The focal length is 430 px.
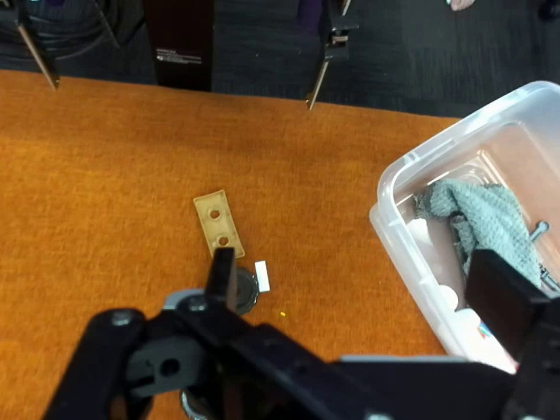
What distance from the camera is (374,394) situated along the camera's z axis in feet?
0.25

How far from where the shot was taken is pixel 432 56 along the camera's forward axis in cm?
115.8

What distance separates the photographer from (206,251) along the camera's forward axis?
55.2 centimetres

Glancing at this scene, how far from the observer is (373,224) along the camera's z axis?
1.886 feet

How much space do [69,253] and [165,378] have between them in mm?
474

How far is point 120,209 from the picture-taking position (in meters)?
0.55

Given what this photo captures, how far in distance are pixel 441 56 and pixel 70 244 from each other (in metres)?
1.05

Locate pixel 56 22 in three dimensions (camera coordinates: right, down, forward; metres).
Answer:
(-0.547, -0.460, 1.045)

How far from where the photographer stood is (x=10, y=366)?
0.49m

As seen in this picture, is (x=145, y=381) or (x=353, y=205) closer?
(x=145, y=381)

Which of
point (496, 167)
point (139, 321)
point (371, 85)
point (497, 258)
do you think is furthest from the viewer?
point (371, 85)

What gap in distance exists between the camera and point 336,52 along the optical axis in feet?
1.22

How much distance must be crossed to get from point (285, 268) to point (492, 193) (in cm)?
29.0

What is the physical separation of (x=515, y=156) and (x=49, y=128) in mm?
621

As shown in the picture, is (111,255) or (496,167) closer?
(111,255)

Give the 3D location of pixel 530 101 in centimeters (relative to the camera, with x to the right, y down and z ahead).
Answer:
(30.0, -13.0, 51.8)

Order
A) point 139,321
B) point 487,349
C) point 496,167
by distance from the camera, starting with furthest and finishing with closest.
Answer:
point 496,167
point 487,349
point 139,321

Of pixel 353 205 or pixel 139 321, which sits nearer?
pixel 139 321

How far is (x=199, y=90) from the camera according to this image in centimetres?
62.1

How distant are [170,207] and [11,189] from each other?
19.5cm

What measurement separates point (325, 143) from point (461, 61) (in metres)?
0.78

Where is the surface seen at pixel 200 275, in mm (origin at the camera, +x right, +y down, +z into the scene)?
(-102, 84, 545)

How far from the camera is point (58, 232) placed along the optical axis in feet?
1.74
